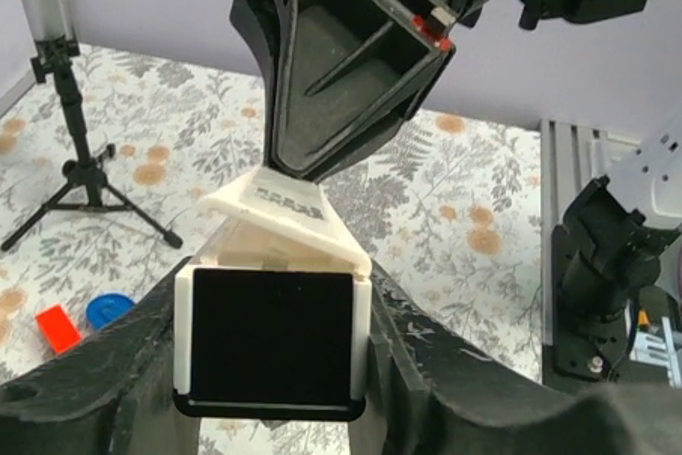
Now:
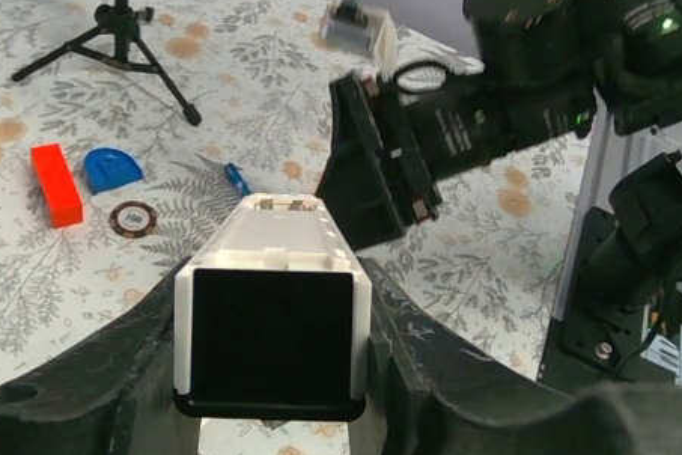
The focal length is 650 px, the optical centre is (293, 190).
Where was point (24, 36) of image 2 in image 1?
[3, 204]
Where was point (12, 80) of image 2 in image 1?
[2, 250]
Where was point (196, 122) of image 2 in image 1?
[178, 245]
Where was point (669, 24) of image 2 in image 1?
moved
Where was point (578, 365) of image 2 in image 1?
[575, 382]
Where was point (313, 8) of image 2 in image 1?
[259, 100]
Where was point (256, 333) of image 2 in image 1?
moved
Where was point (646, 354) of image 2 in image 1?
[635, 355]
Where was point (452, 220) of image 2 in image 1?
[431, 275]
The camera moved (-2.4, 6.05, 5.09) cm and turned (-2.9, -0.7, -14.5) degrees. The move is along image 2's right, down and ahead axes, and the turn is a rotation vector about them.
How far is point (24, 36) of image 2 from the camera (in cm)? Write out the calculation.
In image 1: (3, 204)
Lens distortion: small
Without the rotation = (3, 204) rotated by (2.9, 0.7, 14.5) degrees = (21, 100)
Shift in y = 100 - 36 = 64 px
Pixels from centre = 100 - 190 = -90 px
Depth = (focal length * move down - pixels from centre * move ahead) / shift = (650 * 6.05 - (-90) * 5.09) / 64 = (3932.5 - (-458.1)) / 64 = 4390.6 / 64 = 68.6 cm
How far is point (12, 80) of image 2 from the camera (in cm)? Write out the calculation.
In image 1: (2, 250)
Lens distortion: small
Without the rotation = (2, 250) rotated by (2.9, 0.7, 14.5) degrees = (10, 144)
Shift in y = 144 - 80 = 64 px
Pixels from centre = 144 - 190 = -46 px
Depth = (focal length * move down - pixels from centre * move ahead) / shift = (650 * 6.05 - (-46) * 5.09) / 64 = (3932.5 - (-234.14)) / 64 = 4166.64 / 64 = 65.1 cm
